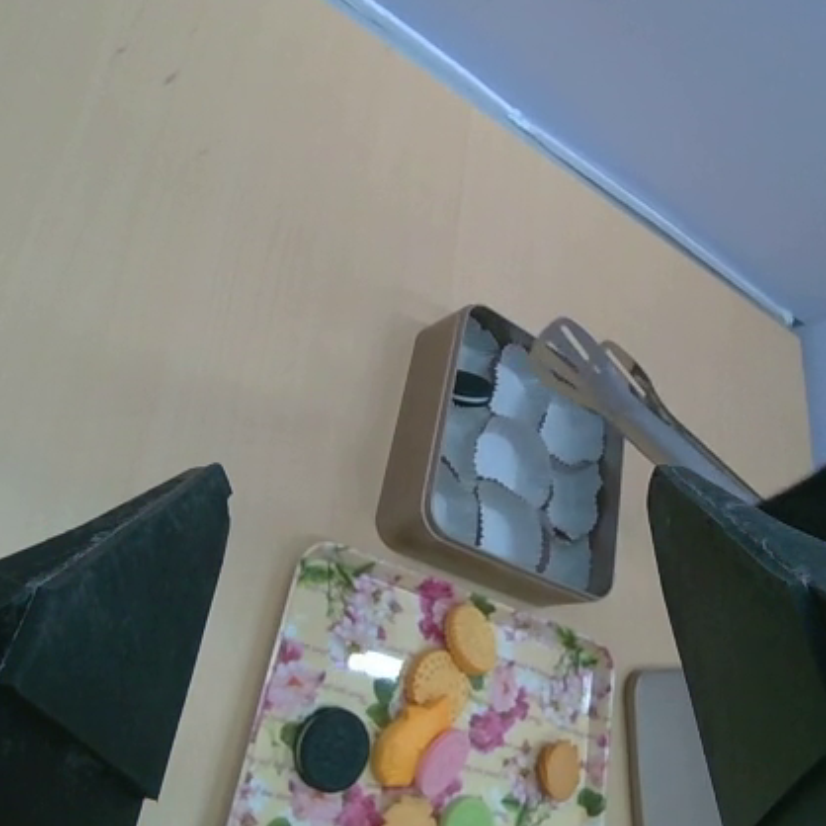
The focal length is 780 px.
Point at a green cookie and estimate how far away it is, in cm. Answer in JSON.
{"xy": [469, 819], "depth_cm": 49.7}
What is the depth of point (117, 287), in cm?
45.4
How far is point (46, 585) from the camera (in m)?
0.088
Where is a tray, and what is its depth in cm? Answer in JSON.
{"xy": [358, 615], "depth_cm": 49.5}
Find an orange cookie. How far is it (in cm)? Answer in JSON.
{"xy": [469, 631], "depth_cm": 53.0}
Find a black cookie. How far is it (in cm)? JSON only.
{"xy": [332, 740], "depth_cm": 44.9}
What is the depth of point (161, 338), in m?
0.462
